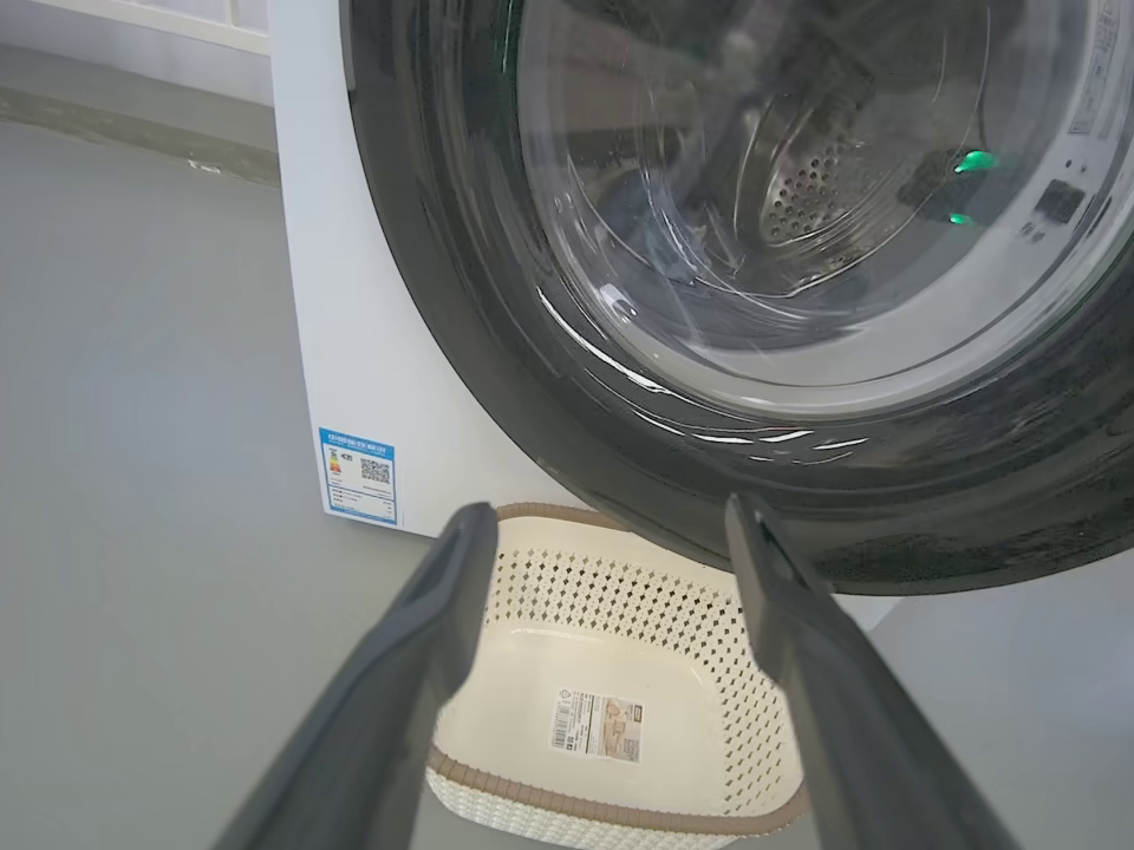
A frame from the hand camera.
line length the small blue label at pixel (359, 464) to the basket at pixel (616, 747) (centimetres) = 31.6
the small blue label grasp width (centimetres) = 6.5
